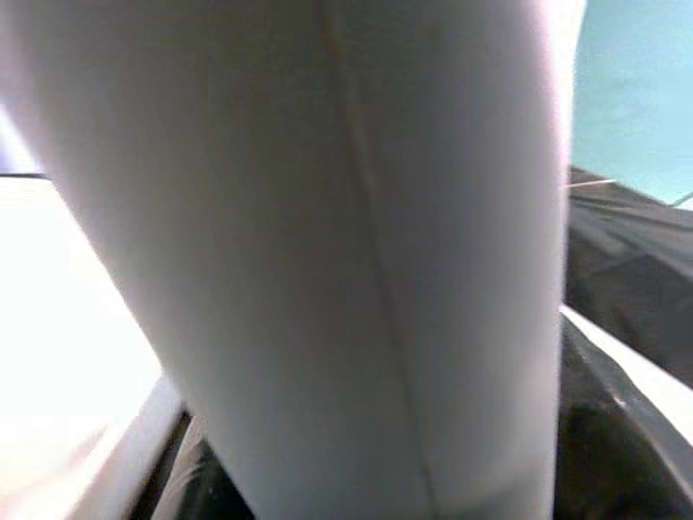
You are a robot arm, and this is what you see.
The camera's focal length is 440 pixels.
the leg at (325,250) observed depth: 47 millimetres
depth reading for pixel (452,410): 57 millimetres
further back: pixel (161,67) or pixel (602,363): pixel (602,363)
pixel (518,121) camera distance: 48 millimetres
